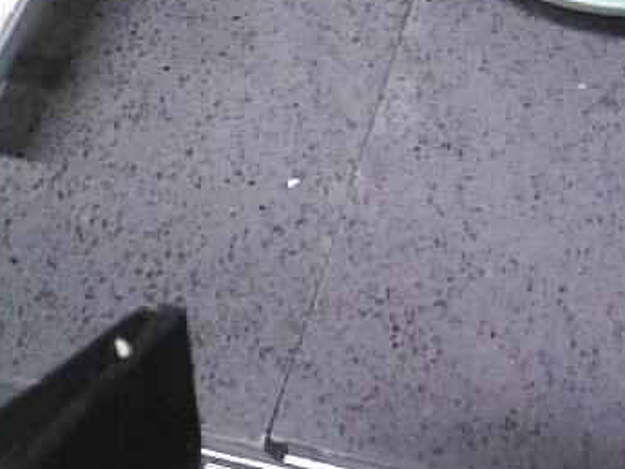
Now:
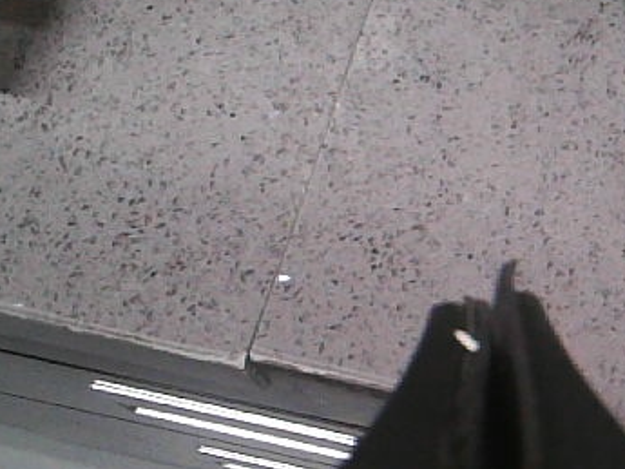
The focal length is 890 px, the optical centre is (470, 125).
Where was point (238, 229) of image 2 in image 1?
[257, 303]
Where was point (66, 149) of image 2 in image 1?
[82, 218]
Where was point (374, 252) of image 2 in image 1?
[395, 329]
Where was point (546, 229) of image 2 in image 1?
[569, 306]
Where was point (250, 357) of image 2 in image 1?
[271, 438]
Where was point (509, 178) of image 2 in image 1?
[532, 252]
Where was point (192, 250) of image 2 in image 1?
[211, 326]
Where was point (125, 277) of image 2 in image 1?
hidden
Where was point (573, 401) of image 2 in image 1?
on the gripper
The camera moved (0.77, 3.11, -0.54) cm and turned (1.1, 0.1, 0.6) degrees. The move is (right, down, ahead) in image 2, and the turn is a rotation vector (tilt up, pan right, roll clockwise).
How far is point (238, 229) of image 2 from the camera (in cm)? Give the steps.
Match in image 1: (257, 303)
Lens distortion: small
Corrected for the turn = (257, 303) rotated by (-1.1, -0.1, -0.6) degrees = (256, 323)
Disparity in y = 323 - 229 = 94 px
Pixels from centre = 323 - 125 = 198 px
Depth = (focal length * move down - pixels from centre * move ahead) / disparity = (890 * 3.11 - 198 * (-0.54)) / 94 = (2767.9 - (-106.92)) / 94 = 2874.82 / 94 = 30.6 cm
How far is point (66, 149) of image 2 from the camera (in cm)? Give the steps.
Match in image 1: (82, 218)
Lens distortion: small
Corrected for the turn = (82, 218) rotated by (-1.1, -0.1, -0.6) degrees = (80, 239)
Disparity in y = 239 - 149 = 90 px
Pixels from centre = 239 - 125 = 114 px
Depth = (focal length * move down - pixels from centre * move ahead) / disparity = (890 * 3.11 - 114 * (-0.54)) / 90 = (2767.9 - (-61.56)) / 90 = 2829.46 / 90 = 31.4 cm
